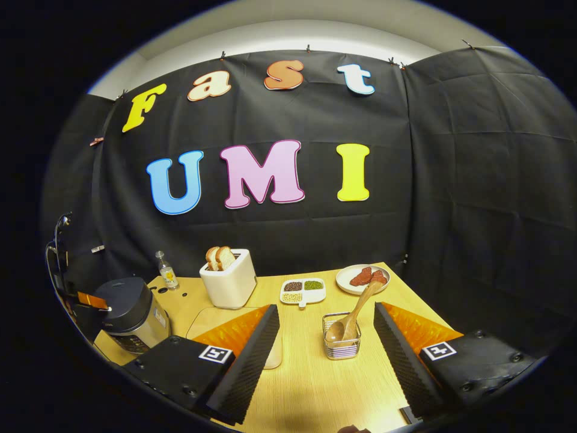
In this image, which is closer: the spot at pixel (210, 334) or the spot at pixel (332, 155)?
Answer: the spot at pixel (210, 334)
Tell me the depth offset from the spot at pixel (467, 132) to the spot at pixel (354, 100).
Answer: 307 mm
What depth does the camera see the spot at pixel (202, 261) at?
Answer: 844 mm
